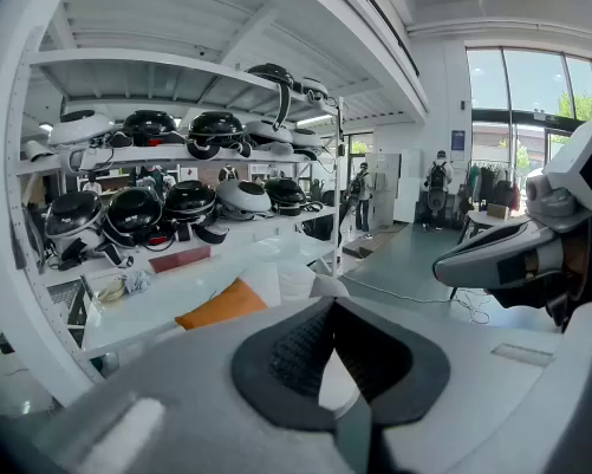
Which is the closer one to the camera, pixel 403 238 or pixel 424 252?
pixel 424 252

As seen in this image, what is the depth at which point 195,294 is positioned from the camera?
103.7 cm

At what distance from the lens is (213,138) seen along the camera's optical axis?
784mm

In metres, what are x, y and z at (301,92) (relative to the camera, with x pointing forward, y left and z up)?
(0.914, -0.005, 0.900)

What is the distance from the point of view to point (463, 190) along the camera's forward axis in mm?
2505

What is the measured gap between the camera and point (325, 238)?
2150 mm

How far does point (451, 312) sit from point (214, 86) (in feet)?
7.487

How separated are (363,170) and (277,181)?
8.054ft

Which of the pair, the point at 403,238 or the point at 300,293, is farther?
the point at 403,238

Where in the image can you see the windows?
[489,80]

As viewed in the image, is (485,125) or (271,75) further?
(485,125)

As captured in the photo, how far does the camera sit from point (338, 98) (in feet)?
3.778

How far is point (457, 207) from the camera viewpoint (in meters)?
2.651

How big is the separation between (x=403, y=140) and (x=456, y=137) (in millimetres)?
1144

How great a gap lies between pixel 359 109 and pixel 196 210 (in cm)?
394.1

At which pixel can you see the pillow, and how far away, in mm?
(225, 304), 732 mm

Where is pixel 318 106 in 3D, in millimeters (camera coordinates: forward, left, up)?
(1000, -124, 866)

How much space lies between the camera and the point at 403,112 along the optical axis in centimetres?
285.9

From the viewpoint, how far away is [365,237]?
3.104 meters
